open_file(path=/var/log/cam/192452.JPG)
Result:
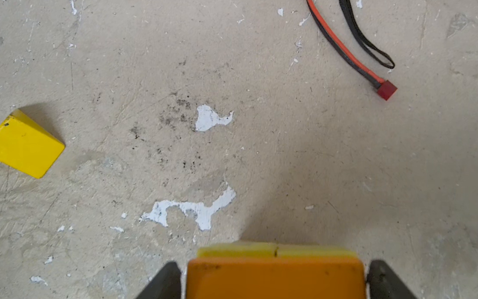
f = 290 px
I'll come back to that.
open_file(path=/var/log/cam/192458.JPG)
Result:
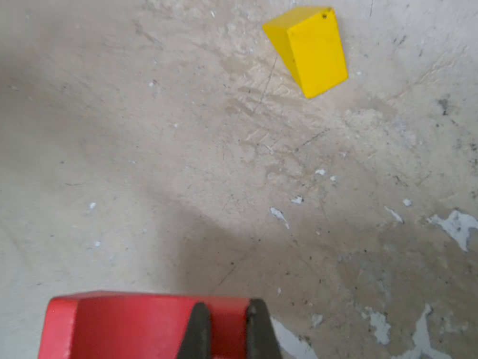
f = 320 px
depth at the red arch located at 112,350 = 9.8 centimetres
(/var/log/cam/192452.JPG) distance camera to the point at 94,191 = 24.3 centimetres
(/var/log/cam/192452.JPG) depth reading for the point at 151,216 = 23.2 centimetres
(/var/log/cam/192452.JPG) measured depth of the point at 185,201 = 23.0 centimetres
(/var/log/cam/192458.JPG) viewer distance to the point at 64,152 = 18.9 centimetres
